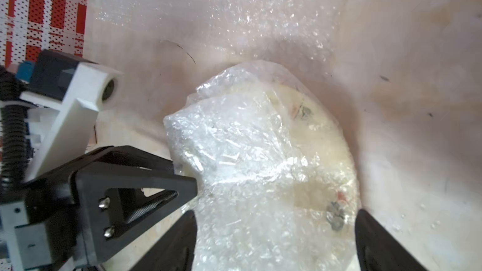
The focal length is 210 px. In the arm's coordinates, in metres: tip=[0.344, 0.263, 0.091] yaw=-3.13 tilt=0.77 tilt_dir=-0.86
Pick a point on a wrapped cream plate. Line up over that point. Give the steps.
Wrapped cream plate: at (315, 155)
Going straight down, the gripper lands at: (319, 191)
Error right in the image ≈ 0.000 m
Error up in the image ≈ 0.024 m
Image right, in the arm's axes = (cos(yaw), sin(yaw)) = (cos(-3.13), sin(-3.13)) = (-1.000, -0.012)
Image up, in the arm's axes = (-sin(yaw), cos(yaw)) = (0.012, -1.000)
Move = error right × image right + error up × image up = 0.000 × (-1.000, -0.012) + 0.024 × (0.012, -1.000) = (0.000, -0.024) m
Target = tip + move = (0.344, 0.263) + (0.000, -0.024) = (0.344, 0.239) m
Length of the move = √(0.000² + (-0.024)²) = 0.024 m
Lined up before moving (within 0.02 m)? 0.024 ≥ 0.02, so no
